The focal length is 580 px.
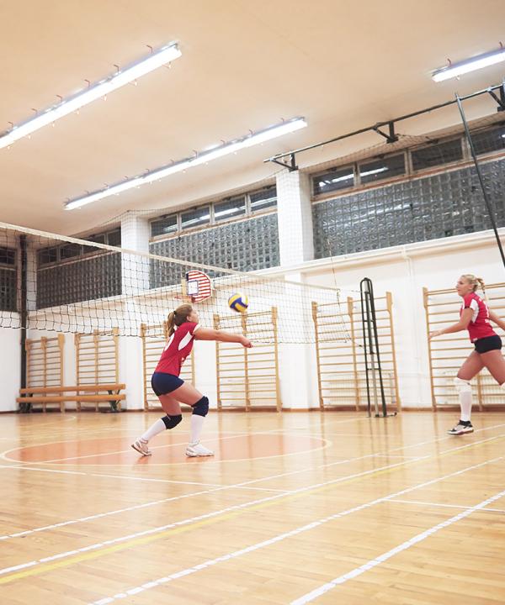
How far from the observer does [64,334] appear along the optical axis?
18031 mm

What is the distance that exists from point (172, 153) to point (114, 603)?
11.8m

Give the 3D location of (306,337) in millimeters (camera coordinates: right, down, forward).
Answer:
(1216, 783, 12992)

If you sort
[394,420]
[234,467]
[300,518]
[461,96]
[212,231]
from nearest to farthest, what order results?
[300,518] → [234,467] → [394,420] → [461,96] → [212,231]

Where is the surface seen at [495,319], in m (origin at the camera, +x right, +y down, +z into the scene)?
(2.64, 0.19, 6.29)

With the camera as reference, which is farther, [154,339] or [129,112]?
[154,339]

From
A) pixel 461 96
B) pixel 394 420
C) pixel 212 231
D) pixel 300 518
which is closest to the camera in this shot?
pixel 300 518

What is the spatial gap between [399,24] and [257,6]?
214cm

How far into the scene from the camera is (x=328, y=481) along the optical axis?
12.8 feet

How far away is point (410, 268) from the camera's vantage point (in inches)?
462

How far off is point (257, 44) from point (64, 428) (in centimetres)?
721

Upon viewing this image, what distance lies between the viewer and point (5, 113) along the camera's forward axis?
34.8 ft

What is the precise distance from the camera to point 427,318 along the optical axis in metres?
11.1

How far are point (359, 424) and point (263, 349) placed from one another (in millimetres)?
5662

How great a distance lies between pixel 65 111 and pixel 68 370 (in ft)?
31.9

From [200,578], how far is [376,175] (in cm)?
1157

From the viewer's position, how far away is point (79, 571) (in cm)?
216

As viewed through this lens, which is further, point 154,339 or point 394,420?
point 154,339

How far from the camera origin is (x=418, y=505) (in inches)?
120

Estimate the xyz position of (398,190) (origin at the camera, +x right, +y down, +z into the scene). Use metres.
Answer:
(3.07, -2.36, 12.20)

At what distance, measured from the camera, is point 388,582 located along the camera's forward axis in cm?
193

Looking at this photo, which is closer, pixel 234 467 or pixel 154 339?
pixel 234 467

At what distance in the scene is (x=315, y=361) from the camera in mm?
12977
